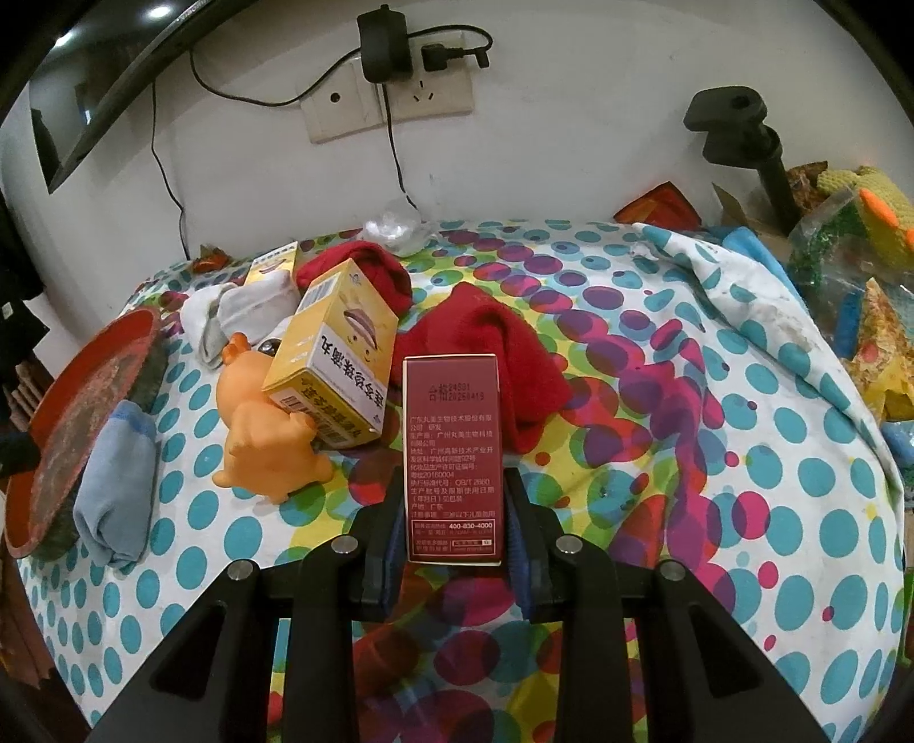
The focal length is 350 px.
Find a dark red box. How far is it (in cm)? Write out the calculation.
Position in the image: (452, 427)
Edge pixels: (449, 355), (456, 562)
Size in the image = √((456 - 449)² + (562 - 355)²) = 207 px
Physical size ≈ 6.0 cm
Distance = focal length · physical size / size in the image = 350 · 6.0 / 207 = 10.1 cm
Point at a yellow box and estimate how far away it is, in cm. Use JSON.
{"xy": [331, 364], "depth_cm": 13.6}
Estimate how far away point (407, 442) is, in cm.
9.8
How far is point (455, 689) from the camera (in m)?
0.09
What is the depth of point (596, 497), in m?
0.13
